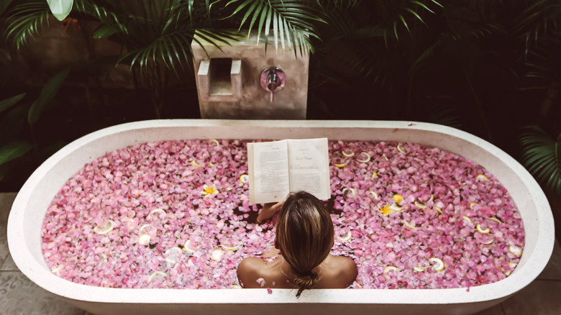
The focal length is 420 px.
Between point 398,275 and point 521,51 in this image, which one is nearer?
point 398,275

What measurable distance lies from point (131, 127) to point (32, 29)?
26.6 inches

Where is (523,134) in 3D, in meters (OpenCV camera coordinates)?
(1.31, -0.12, 2.25)

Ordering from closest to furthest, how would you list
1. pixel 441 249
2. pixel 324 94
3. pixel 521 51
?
pixel 441 249
pixel 521 51
pixel 324 94

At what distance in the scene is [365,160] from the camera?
2338mm

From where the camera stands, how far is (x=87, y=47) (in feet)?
9.23

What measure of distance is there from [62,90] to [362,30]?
85.7 inches

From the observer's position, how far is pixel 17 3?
246cm

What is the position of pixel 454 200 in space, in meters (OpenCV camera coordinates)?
(0.91, 0.22, 2.18)

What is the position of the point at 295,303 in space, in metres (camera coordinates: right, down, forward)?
(0.06, 0.55, 1.59)

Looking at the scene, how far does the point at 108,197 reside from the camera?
85.7 inches

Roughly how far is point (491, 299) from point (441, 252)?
0.40 meters

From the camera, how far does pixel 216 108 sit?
2.32 metres

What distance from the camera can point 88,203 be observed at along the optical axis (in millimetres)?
2139

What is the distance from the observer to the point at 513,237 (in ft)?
6.53

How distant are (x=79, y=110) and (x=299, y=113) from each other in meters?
1.77

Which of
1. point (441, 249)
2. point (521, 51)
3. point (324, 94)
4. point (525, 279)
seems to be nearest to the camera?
point (525, 279)

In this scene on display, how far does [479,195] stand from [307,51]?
116cm

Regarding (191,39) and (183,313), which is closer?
(183,313)

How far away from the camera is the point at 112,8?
2.41 m

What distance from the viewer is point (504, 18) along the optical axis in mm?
2342

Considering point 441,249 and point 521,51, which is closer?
point 441,249

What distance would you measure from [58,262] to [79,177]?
18.7 inches
